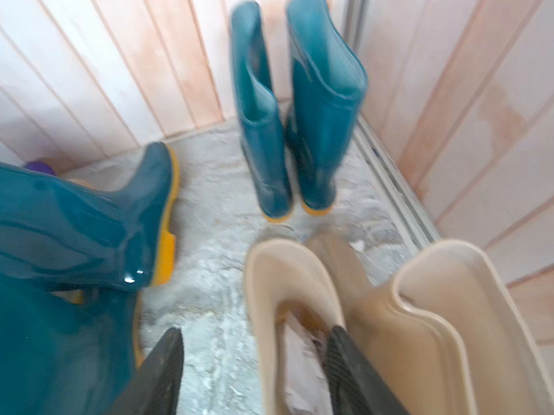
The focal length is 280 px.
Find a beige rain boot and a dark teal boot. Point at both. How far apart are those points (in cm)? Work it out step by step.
Beige rain boot: pixel (449, 282), depth ≈ 16.3 cm
Dark teal boot: pixel (329, 78), depth ≈ 26.6 cm
Gap in the image plane ≈ 15.3 cm
Depth gap = 26.6 - 16.3 = 10.3 cm
Distance = √(gap in the image plane² + depth gap²) = √(15.3² + 10.3²) = 18.4 cm
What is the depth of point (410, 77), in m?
0.455
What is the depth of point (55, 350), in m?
0.264
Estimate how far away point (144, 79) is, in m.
0.525
